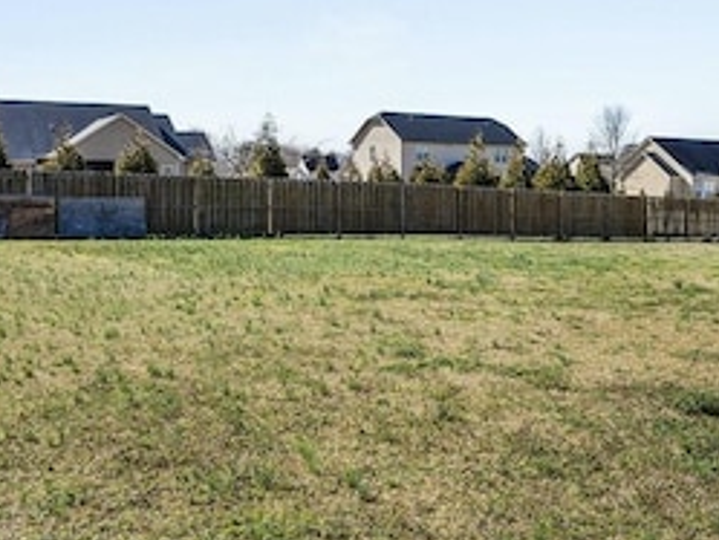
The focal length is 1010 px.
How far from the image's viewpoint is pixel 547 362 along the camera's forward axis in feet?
26.9

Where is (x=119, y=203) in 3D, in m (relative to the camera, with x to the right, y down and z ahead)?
(-6.00, -1.68, 25.44)

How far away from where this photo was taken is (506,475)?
5346 millimetres

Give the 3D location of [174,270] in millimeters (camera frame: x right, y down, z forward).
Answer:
(-2879, -8, 15881)

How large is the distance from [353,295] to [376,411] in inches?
237

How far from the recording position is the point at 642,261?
19989mm

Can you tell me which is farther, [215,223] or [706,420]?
[215,223]

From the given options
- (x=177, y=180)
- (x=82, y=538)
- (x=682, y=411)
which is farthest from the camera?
(x=177, y=180)

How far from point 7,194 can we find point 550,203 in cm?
1766

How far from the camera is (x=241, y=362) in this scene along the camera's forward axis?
8.10m

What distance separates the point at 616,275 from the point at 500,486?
11499 millimetres

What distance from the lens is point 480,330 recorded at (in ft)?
32.5

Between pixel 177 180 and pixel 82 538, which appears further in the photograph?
pixel 177 180

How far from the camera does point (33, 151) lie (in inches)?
1829

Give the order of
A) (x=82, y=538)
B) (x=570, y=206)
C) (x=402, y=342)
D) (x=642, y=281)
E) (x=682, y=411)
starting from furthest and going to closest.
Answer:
(x=570, y=206) > (x=642, y=281) > (x=402, y=342) > (x=682, y=411) > (x=82, y=538)

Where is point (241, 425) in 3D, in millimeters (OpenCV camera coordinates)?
(-713, 940, 6193)

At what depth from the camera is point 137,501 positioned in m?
4.88

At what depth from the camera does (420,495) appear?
502 centimetres

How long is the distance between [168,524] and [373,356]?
13.1ft

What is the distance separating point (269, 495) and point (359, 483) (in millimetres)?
474

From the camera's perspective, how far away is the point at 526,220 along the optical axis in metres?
33.6

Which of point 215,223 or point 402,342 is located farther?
point 215,223

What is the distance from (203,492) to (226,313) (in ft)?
19.2
